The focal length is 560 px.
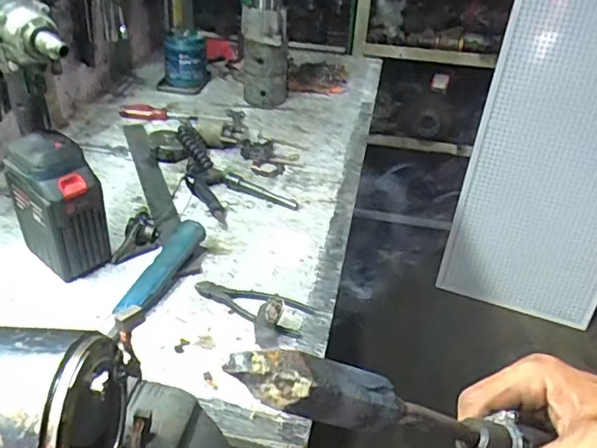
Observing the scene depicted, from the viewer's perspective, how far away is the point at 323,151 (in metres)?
1.052

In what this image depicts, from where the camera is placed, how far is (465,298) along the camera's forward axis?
2264 mm

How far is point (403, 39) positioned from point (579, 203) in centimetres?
86.8

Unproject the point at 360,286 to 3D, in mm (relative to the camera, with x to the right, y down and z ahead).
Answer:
(296, 300, 2722)

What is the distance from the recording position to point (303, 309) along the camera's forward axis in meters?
0.704

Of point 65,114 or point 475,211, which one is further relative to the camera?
point 475,211

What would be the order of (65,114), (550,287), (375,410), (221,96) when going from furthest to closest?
(550,287), (221,96), (65,114), (375,410)

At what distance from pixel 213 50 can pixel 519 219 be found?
1399 millimetres

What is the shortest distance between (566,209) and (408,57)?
0.815m

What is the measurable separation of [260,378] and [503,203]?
223.0 cm

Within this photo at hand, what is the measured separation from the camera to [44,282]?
2.335ft

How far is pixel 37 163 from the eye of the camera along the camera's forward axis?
0.626 metres

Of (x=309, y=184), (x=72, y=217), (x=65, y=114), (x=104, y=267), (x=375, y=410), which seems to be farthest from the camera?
(x=65, y=114)

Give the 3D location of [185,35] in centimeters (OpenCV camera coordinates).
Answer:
(-24.9, -41.3, 122.0)

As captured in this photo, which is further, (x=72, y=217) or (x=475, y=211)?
(x=475, y=211)

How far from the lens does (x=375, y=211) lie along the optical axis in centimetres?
244.2

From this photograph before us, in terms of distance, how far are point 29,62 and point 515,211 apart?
2.052 metres

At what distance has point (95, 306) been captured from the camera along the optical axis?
0.685 meters

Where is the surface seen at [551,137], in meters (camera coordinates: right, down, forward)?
(0.861, -0.295, 1.963)

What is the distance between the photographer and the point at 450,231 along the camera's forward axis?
246.1cm

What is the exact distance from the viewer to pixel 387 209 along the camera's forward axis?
2.429 meters

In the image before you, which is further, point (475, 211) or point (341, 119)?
point (475, 211)

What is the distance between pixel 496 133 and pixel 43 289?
5.802ft
